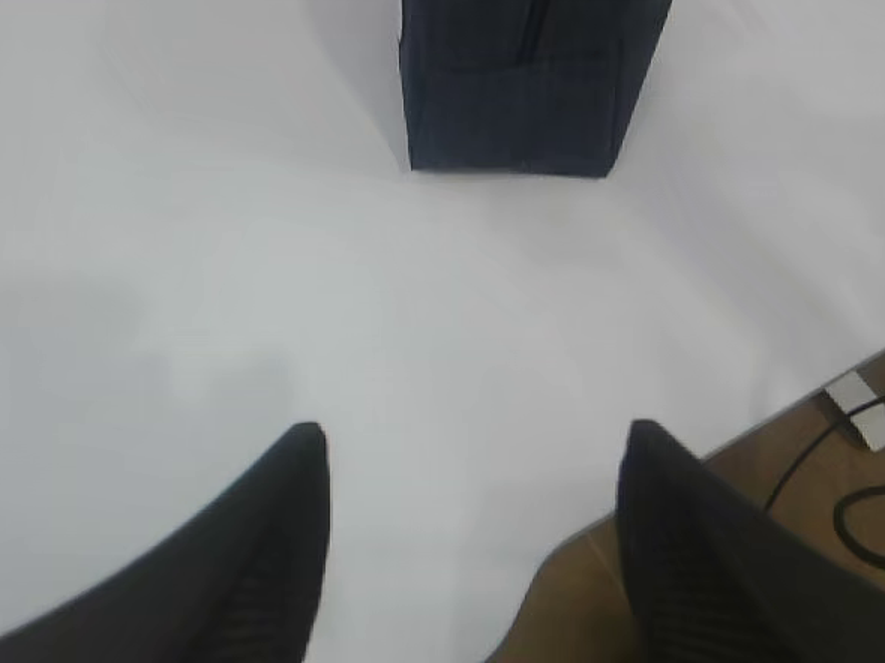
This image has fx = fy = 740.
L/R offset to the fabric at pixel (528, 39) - Right 1.2 inches.
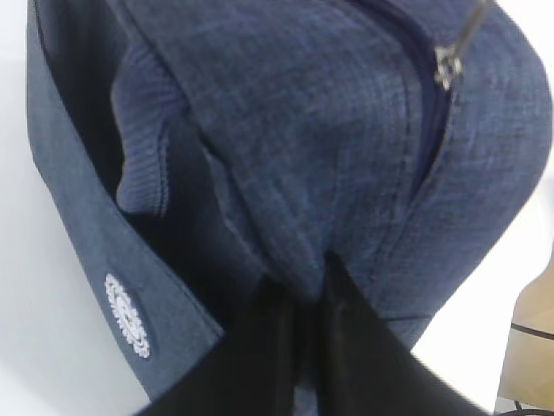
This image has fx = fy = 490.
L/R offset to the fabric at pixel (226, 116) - Left 0.6 inches.
